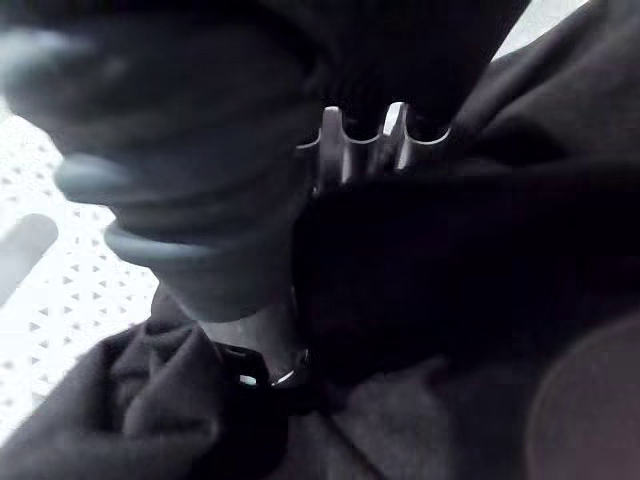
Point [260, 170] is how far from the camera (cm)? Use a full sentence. Relative to the camera, point [260, 170] sits at a depth of 6.1cm.
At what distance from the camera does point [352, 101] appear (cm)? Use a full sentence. In camera coordinates, point [352, 101] has a depth of 7.6cm.
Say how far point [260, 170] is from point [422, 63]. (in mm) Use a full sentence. Taking depth into account, point [260, 170] and point [422, 63] are 43mm apart.
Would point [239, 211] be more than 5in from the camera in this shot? No
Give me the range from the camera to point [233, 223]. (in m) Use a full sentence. From the lens, point [233, 223] is about 0.067m away.
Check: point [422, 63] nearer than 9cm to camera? Yes
